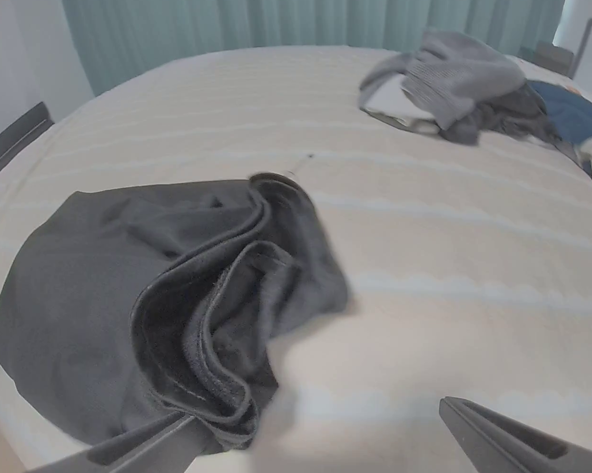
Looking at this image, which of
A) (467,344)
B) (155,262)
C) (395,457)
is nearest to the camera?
(395,457)

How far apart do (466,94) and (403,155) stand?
129mm

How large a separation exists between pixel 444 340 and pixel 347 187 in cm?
14.8

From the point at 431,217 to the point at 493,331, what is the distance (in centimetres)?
10.3

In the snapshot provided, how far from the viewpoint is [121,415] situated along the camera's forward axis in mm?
98

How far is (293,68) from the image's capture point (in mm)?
601

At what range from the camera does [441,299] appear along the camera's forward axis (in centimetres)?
13.5

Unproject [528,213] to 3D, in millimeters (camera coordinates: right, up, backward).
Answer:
(228, 34, -185)

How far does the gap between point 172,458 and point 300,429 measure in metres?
0.064

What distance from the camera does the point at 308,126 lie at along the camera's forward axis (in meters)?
0.314

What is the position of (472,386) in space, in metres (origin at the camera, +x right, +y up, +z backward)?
(0.095, -0.078, -0.096)

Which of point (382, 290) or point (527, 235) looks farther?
point (527, 235)

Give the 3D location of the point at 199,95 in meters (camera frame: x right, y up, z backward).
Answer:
(-0.208, 0.306, -0.493)

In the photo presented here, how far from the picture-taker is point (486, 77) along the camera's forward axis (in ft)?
0.787

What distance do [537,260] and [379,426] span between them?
0.185 meters

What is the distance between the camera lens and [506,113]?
0.954 ft

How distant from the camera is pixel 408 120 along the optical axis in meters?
0.289

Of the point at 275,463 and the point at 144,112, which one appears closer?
the point at 275,463

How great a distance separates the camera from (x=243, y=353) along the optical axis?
0.380 feet

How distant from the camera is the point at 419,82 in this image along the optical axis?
0.848 feet

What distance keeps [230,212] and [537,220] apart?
0.282m

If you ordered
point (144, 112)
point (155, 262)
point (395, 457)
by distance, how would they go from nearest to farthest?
point (395, 457)
point (155, 262)
point (144, 112)

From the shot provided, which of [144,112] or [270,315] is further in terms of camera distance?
[144,112]
